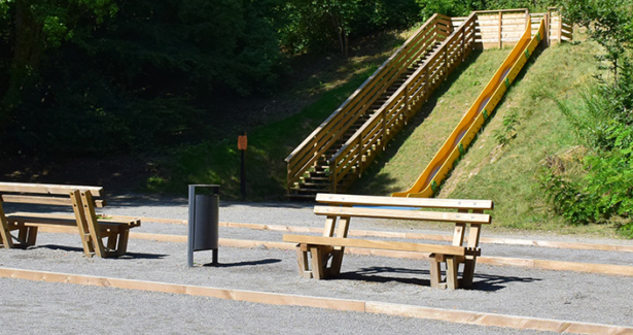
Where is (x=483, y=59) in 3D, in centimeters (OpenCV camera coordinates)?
(519, -336, 2317)

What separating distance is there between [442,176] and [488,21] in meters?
9.25

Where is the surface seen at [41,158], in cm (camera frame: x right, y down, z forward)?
(-761, -26, 2048)

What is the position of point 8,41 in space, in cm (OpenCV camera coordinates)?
(-894, -365, 2145)

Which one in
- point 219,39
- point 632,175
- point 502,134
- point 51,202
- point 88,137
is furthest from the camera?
point 219,39

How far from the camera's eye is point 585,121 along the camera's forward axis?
589 inches

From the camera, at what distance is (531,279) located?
8.09 m

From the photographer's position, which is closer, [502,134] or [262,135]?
[502,134]

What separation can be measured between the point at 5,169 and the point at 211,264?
1374 cm

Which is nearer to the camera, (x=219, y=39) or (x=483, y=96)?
(x=483, y=96)

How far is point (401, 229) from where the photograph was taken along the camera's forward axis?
13538 mm

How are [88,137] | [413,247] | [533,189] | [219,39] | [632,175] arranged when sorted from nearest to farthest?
[413,247] → [632,175] → [533,189] → [88,137] → [219,39]

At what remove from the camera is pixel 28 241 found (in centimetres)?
1044

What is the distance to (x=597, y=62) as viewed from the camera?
18.9 meters

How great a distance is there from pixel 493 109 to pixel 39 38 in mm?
12128

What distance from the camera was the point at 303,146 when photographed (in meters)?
19.5

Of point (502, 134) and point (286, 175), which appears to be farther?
point (286, 175)

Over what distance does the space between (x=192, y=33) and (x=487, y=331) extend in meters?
19.9

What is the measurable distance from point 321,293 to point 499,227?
6979 millimetres

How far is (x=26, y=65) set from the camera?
20.0m

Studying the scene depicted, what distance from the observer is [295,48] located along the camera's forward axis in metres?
28.9

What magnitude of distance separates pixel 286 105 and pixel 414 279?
1659 centimetres

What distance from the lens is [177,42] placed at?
23604mm
